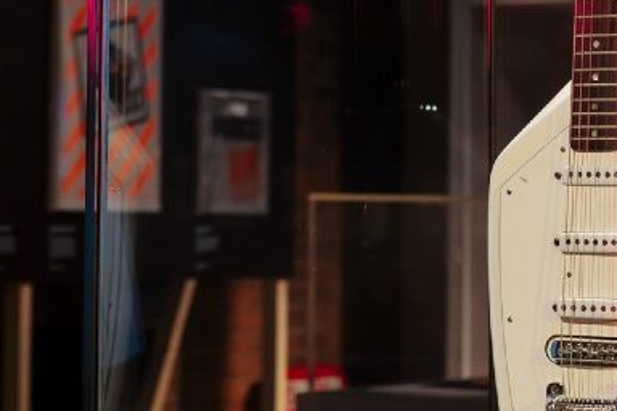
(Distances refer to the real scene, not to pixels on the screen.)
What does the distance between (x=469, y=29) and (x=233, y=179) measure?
1.68 metres

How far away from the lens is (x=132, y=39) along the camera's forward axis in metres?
3.53

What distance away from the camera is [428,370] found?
3053 mm

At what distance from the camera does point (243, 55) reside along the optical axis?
4.73 m

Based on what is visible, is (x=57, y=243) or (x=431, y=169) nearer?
(x=431, y=169)

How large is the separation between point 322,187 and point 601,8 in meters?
1.51

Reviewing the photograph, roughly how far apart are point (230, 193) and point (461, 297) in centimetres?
183

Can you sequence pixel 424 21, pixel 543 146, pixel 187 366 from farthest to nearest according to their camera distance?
pixel 187 366, pixel 424 21, pixel 543 146

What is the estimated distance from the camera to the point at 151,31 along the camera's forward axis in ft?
13.5

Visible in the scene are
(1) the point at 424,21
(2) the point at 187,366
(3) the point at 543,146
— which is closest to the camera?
(3) the point at 543,146

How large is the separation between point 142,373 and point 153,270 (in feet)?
2.12

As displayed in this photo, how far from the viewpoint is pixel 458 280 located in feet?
9.99

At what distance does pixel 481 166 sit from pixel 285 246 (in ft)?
6.21

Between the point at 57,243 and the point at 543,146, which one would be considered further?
the point at 57,243

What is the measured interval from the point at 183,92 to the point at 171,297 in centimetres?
62

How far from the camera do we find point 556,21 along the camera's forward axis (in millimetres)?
2631

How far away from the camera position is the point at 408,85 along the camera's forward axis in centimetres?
308

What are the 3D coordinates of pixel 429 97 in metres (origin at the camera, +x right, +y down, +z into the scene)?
(0.21, -0.19, 3.26)

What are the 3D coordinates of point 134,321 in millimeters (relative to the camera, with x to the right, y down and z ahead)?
(-290, 194, 3086)

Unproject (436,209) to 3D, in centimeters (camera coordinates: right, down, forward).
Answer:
(23, 1, 328)

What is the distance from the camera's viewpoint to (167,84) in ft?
14.6

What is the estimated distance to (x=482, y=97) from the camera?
2.97 m

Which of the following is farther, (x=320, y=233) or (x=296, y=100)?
(x=296, y=100)
